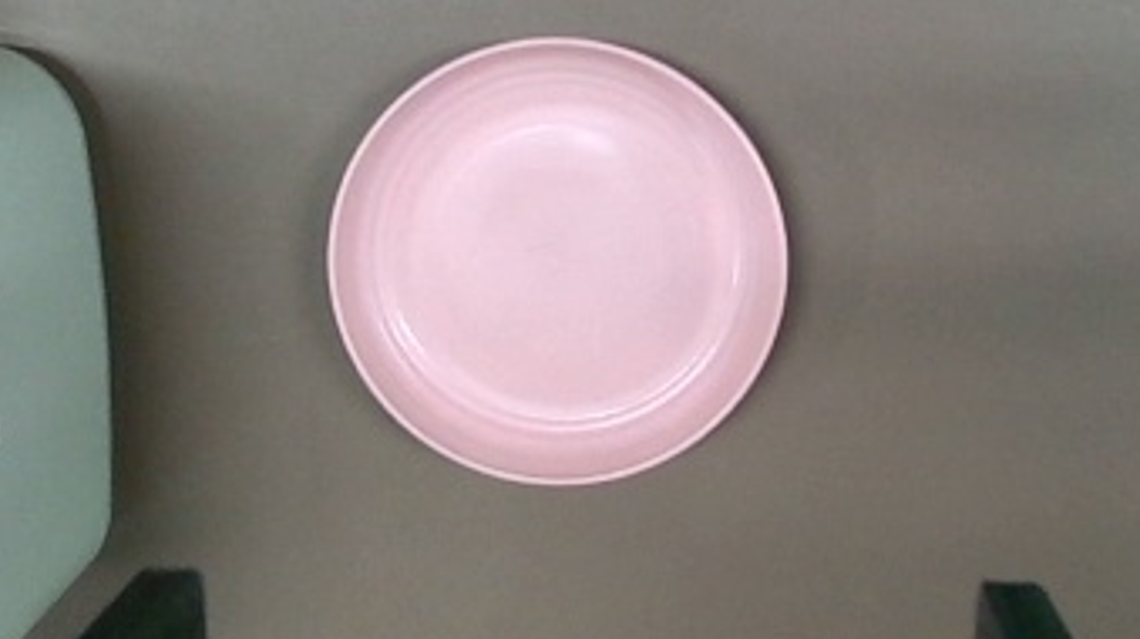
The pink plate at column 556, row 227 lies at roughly 57.9cm from the camera.
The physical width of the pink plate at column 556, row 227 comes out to 19.8cm.
